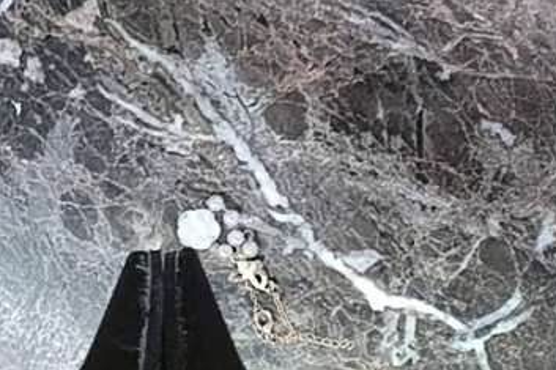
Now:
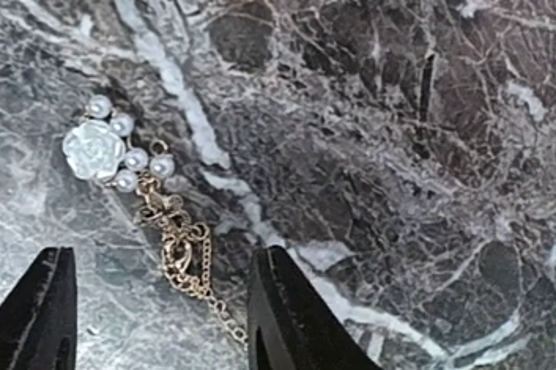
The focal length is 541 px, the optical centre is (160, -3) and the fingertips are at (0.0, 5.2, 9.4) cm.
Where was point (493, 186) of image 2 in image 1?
[481, 197]
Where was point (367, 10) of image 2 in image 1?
[371, 86]
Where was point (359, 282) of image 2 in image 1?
[390, 278]
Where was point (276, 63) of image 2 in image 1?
[312, 131]
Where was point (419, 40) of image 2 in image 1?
[411, 101]
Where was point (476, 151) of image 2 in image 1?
[463, 174]
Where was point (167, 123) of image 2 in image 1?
[242, 181]
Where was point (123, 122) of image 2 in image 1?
[217, 200]
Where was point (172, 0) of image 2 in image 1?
[236, 97]
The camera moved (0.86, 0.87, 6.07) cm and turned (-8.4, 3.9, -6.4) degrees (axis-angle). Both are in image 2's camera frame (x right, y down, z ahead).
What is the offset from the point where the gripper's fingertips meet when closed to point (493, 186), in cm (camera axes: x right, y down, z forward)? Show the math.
In image 1: (481, 197)
Lens distortion: large, but it mostly cancels out here
Corrected for the turn = (481, 197) rotated by (8.4, -3.9, 6.4) degrees = (402, 135)
Shift in x = 402 − 493 = -91 px
Pixels from centre = 402 − 160 = 242 px
Depth = (focal length × move right − pixels from centre × move ahead) ÷ shift = (541 × 0.86 − 242 × 6.07) ÷ (-91) = (465.26 − 1468.94) ÷ (-91) = -1003.68 ÷ (-91) = 11.0 cm
Right of the camera ≈ 8.2 cm
Down from the camera ≈ 4.6 cm
Offset = (right, down, depth) − fingertips = (8.2, 4.6, 11.0) − (0.0, 5.2, 9.4) = (8.2, -0.6, 1.6) cm
Between the fingers? no
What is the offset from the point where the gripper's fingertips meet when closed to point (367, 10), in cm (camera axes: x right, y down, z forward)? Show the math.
In image 1: (371, 86)
Lens distortion: too large to triangulate
Estimated depth ≈ 12.8 cm
Right of the camera ≈ 5.2 cm
Down from the camera ≈ 0.3 cm
Offset = (right, down, depth) − fingertips = (5.2, 0.3, 12.8) − (0.0, 5.2, 9.4) = (5.2, -4.9, 3.4) cm
Between the fingers? no
